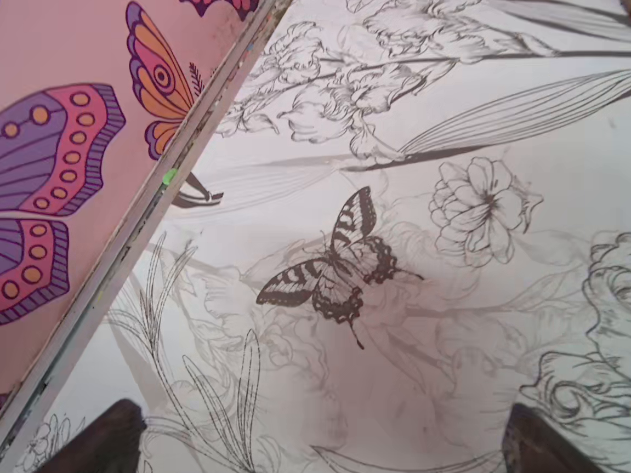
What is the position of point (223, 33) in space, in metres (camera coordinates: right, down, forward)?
(-0.103, -0.215, 0.406)

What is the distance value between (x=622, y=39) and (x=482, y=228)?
0.157 m

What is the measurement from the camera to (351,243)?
21.9cm

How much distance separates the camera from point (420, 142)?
0.775 ft

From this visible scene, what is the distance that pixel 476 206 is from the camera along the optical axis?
206 mm

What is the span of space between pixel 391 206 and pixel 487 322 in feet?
0.263

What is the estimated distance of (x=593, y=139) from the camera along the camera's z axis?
0.663 feet

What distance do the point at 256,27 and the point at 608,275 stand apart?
14.04 inches

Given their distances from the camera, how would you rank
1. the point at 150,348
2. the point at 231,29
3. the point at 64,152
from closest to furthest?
the point at 150,348
the point at 64,152
the point at 231,29

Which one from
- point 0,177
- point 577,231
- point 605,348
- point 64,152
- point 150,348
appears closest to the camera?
point 605,348

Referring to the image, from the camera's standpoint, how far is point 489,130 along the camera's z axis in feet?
0.737

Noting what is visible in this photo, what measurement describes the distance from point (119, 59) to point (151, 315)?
21.2 cm

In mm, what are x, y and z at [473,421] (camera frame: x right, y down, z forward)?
(69, 75, 164)

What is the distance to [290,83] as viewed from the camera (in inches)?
11.83

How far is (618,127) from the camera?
20.1cm

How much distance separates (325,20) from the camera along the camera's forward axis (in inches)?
12.84

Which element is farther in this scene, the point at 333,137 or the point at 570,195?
the point at 333,137

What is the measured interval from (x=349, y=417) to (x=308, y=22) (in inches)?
12.15

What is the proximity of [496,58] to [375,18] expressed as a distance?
0.113 metres

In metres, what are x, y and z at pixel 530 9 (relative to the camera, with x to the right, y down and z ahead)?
(0.158, -0.157, 0.260)

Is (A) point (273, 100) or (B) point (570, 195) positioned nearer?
(B) point (570, 195)

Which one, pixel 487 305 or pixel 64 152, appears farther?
pixel 64 152

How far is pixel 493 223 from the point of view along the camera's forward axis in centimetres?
19.9
